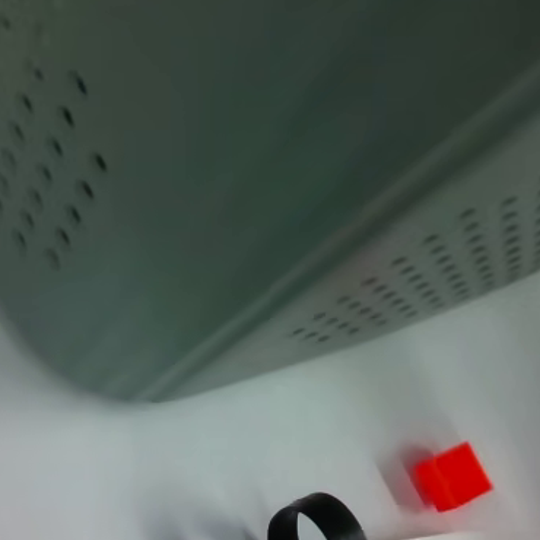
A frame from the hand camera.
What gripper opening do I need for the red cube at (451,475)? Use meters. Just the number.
0.019

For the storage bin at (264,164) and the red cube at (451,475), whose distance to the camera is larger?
red cube

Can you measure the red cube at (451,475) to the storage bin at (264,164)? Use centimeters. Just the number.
16.8

